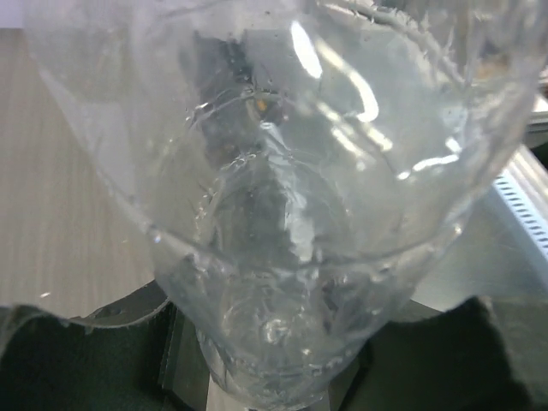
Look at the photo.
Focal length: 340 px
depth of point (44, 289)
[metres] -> That's 0.361 m.
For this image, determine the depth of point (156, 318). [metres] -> Its depth is about 0.067 m.
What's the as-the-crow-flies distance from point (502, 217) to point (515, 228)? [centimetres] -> The distance is about 2.3 cm.
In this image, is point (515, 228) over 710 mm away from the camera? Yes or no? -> No
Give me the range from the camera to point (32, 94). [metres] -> 0.515 m, roughly.
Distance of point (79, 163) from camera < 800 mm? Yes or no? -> Yes
